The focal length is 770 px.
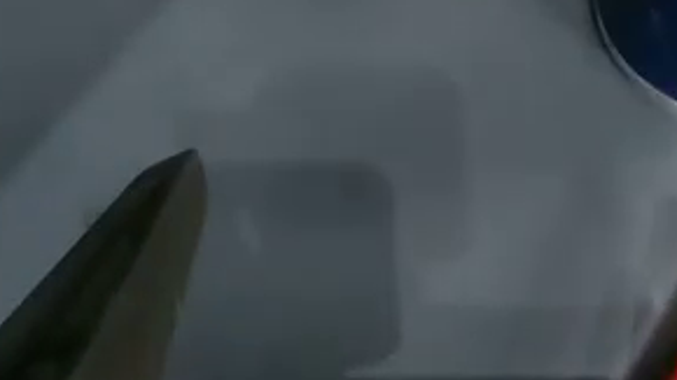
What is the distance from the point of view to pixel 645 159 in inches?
6.68

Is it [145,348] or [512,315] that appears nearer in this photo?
[145,348]

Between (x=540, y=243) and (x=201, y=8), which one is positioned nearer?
(x=540, y=243)

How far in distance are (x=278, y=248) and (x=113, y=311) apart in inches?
3.17

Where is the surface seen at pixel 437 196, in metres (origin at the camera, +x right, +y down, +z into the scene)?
(0.024, 0.002, 0.176)

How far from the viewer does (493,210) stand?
17.2 cm

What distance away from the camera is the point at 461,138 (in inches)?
7.10

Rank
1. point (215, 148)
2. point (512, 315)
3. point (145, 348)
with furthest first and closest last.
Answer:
point (215, 148)
point (512, 315)
point (145, 348)

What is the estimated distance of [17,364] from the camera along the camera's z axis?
0.09 meters

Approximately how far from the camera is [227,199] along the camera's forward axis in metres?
0.18

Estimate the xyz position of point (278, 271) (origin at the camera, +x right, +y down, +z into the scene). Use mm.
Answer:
(-12, 19, 175)

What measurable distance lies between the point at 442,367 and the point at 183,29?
0.11 metres

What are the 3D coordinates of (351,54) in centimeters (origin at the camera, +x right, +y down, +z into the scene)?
(0.4, -3.4, 19.4)

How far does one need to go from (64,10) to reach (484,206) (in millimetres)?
122

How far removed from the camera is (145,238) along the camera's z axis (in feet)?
0.36

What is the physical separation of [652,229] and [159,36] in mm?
131

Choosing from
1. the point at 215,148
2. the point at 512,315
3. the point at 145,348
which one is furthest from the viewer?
the point at 215,148

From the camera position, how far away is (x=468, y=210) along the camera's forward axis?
17.3 centimetres

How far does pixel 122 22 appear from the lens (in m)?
0.21

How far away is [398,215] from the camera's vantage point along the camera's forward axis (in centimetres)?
17.5

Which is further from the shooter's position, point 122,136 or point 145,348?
point 122,136

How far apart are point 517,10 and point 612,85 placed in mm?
32
